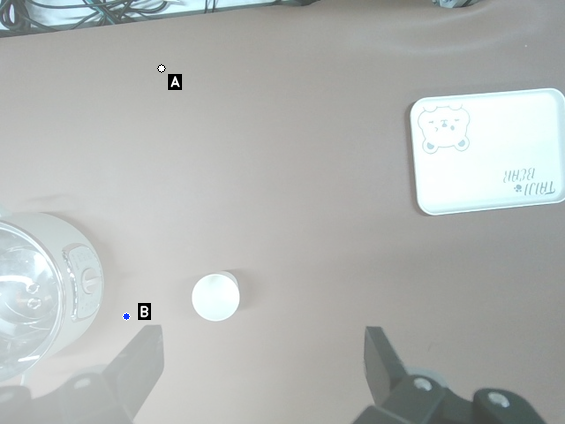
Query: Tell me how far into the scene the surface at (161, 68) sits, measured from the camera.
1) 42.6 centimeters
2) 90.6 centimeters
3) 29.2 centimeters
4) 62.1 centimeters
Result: 4)
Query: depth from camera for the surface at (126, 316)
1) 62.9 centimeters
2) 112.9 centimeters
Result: 1)
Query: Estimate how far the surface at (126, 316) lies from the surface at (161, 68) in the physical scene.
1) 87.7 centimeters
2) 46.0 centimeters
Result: 2)
